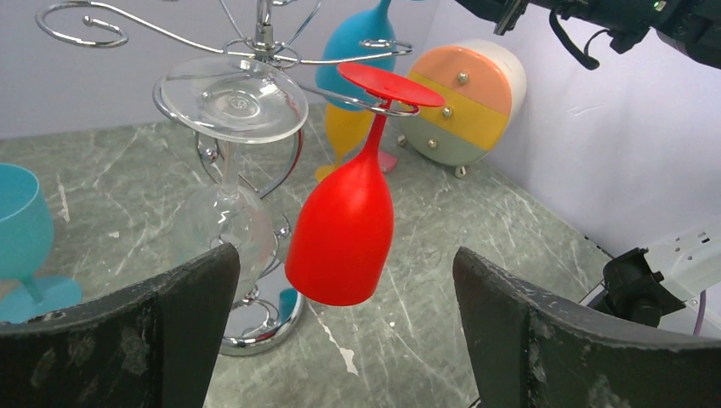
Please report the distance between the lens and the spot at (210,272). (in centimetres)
12.1 cm.
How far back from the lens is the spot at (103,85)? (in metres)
That's 0.624 m.
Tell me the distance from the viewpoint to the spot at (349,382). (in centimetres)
Its depth is about 42.8 cm.
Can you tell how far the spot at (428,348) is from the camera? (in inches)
It's 19.2 in away.
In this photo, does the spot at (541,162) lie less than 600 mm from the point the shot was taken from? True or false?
False.
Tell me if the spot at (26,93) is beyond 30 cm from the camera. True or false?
True.
